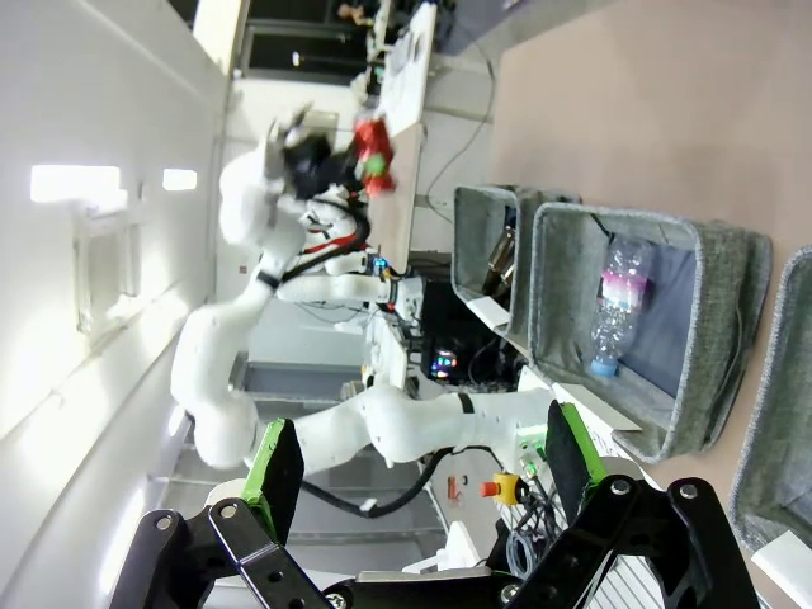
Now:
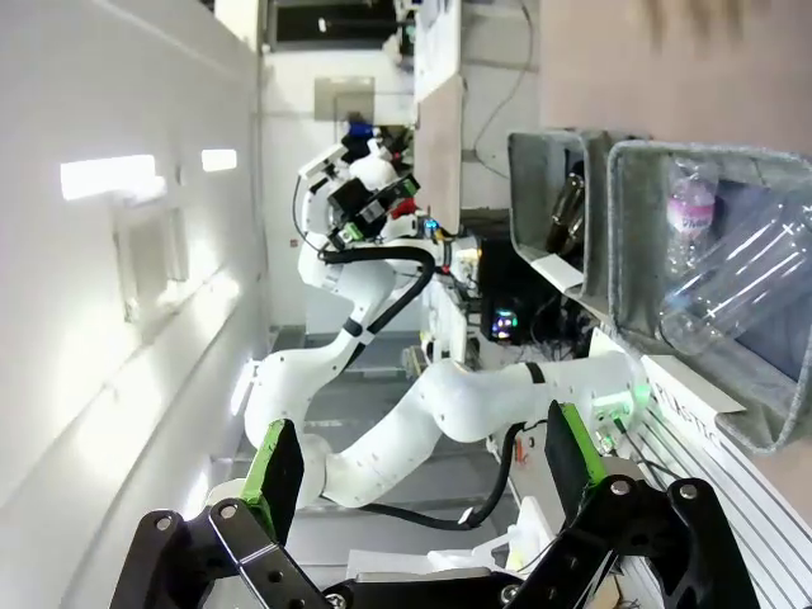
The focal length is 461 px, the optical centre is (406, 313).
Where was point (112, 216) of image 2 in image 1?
[73, 224]
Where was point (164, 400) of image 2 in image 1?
[107, 412]
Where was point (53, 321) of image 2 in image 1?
[9, 321]
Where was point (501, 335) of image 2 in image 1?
[440, 374]
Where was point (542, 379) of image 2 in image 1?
[471, 410]
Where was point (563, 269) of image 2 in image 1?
[495, 310]
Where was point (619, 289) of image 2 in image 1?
[538, 328]
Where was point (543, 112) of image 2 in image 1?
[491, 166]
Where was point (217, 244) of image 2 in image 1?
[170, 263]
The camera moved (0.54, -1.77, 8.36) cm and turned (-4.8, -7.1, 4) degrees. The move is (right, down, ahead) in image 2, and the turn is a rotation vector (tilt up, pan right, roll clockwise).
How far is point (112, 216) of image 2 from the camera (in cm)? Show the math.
Same point in image 1: (73, 224)
Lens distortion: too large to triangulate
Depth by eye ≈ 218.2 cm
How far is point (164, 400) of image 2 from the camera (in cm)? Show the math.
Same point in image 1: (107, 412)
Lens distortion: too large to triangulate
Depth by eye ≈ 272.2 cm
